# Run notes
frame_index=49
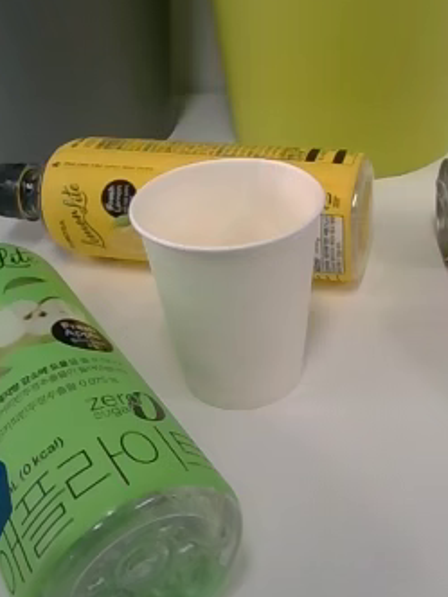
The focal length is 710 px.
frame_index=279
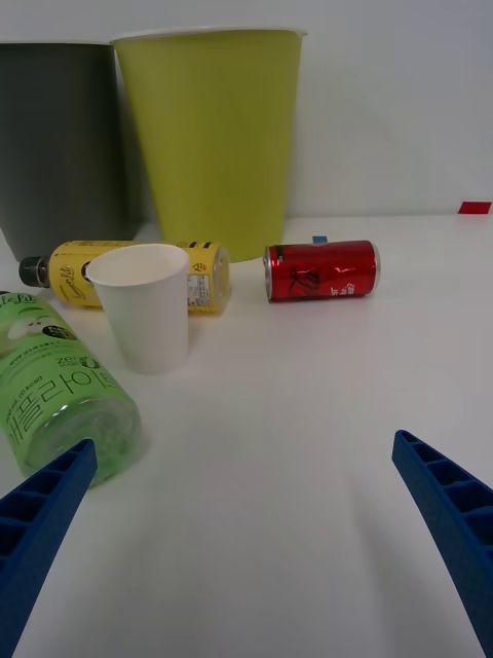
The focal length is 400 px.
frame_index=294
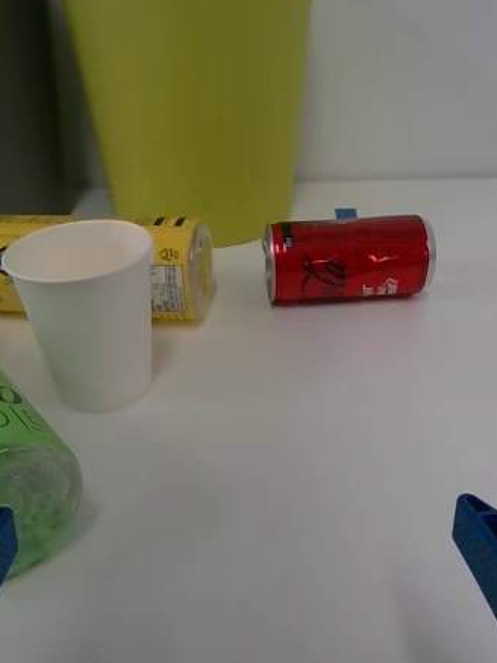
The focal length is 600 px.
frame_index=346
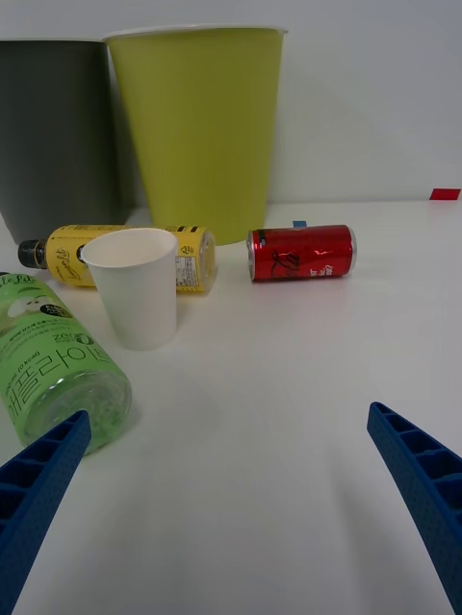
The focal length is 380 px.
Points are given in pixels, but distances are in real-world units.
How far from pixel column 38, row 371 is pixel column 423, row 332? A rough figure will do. about 11 inches
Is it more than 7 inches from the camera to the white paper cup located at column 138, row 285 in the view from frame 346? yep
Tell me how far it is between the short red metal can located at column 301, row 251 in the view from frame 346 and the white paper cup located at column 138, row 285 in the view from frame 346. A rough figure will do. about 7 inches
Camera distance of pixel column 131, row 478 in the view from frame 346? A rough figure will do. about 8 inches
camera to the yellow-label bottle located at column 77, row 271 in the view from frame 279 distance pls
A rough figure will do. about 15 inches
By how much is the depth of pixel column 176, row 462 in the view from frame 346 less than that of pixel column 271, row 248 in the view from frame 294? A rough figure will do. 6 inches
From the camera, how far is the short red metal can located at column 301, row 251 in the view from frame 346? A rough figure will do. about 15 inches
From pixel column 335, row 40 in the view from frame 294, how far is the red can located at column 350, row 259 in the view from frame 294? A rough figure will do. about 12 inches
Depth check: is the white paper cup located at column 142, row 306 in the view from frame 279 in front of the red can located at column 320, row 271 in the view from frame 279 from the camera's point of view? yep
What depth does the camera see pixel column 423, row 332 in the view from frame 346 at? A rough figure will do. about 12 inches
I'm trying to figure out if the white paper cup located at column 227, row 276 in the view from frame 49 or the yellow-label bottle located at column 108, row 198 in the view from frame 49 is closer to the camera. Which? the white paper cup
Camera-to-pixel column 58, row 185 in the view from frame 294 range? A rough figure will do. about 21 inches
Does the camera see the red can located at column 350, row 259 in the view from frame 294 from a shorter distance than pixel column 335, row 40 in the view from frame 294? yep
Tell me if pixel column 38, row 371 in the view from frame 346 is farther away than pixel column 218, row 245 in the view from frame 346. nope
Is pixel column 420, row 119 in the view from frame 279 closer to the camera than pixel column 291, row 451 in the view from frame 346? nope
